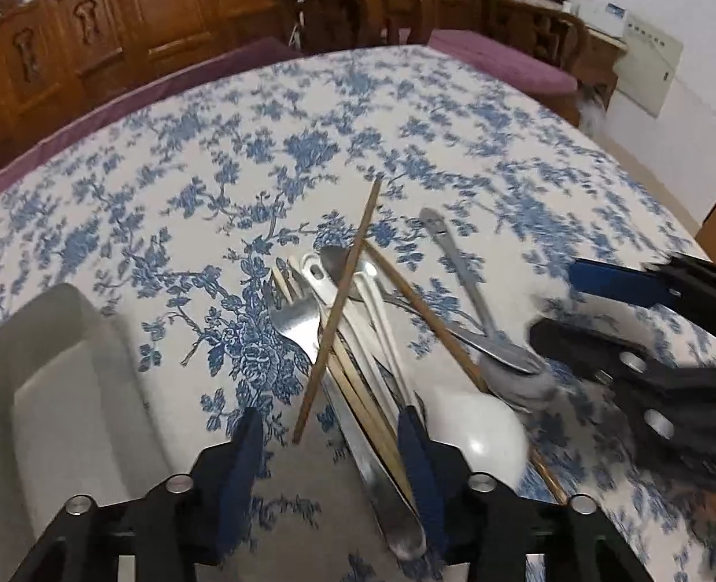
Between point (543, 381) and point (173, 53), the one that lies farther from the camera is point (173, 53).
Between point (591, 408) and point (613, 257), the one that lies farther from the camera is point (613, 257).
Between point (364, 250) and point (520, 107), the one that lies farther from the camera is point (520, 107).
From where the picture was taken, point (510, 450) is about 14.1 cm away.
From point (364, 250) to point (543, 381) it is 13.9 cm.
